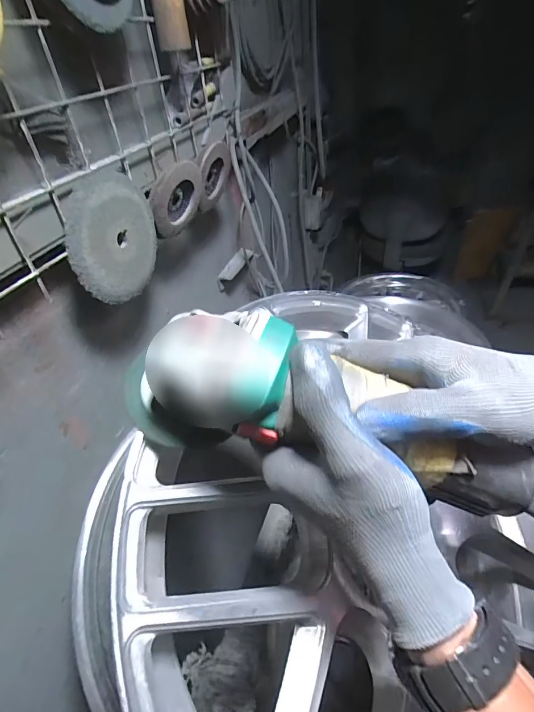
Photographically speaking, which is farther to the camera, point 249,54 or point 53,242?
point 249,54

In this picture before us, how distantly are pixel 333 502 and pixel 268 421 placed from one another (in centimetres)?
5.7

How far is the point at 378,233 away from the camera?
1.853 meters

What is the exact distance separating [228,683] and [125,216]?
527 mm

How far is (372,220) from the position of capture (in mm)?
1809

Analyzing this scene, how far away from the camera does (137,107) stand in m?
0.429

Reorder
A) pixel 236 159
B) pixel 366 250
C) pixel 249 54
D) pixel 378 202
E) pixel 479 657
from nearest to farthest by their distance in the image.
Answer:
pixel 479 657
pixel 236 159
pixel 249 54
pixel 378 202
pixel 366 250

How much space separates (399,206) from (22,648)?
1.874m

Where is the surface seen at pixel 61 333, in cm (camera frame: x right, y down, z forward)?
(-22.5, -2.5, 42.6)

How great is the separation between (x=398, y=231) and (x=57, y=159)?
69.60 inches

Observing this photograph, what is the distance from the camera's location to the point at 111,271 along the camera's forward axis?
1.313 ft

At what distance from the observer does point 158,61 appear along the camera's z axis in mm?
440

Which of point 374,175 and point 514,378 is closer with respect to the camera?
point 514,378

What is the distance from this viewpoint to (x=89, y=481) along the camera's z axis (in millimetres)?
499

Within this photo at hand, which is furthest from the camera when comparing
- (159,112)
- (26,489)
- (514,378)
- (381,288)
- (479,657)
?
(381,288)

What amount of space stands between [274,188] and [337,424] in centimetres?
108.6

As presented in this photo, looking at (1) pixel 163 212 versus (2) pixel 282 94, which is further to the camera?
(2) pixel 282 94

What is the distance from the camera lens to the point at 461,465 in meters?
0.221

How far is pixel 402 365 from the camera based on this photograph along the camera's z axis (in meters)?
0.245

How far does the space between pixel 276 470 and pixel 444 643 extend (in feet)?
0.377

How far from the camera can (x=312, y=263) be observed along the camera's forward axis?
1445 mm

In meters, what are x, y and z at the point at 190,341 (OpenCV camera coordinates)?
(-0.049, -0.009, 0.252)

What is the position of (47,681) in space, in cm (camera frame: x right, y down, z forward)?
(-25.1, 37.2, 44.5)
